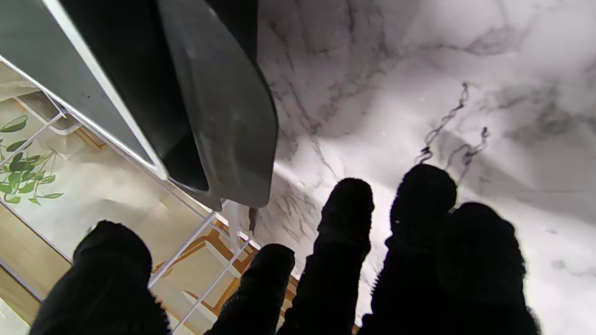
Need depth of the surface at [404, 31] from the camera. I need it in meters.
0.123 metres
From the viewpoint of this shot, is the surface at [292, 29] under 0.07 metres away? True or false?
False
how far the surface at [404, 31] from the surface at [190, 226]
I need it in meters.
0.842 metres
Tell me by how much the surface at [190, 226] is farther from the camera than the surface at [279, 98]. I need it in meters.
0.684 metres
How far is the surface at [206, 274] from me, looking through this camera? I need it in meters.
0.845 metres
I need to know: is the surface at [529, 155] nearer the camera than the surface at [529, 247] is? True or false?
True
